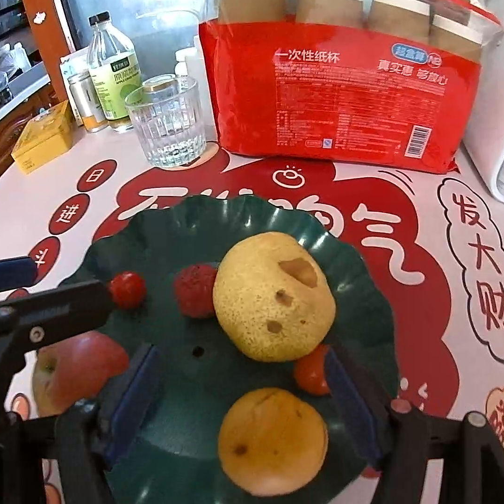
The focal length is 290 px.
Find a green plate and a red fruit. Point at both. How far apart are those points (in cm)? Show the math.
Green plate: at (171, 487), depth ≈ 12.8 cm
Red fruit: at (192, 284), depth ≈ 17.6 cm
Gap across the image ≈ 11.7 cm
Depth gap = 17.6 − 12.8 = 4.8 cm
Distance = √(gap across the image² + depth gap²) = √(11.7² + 4.8²) = 12.6 cm
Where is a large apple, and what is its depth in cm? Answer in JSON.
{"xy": [73, 369], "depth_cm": 12.0}
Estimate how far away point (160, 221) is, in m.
0.223
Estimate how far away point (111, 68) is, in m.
0.289
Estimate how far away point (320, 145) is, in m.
0.264
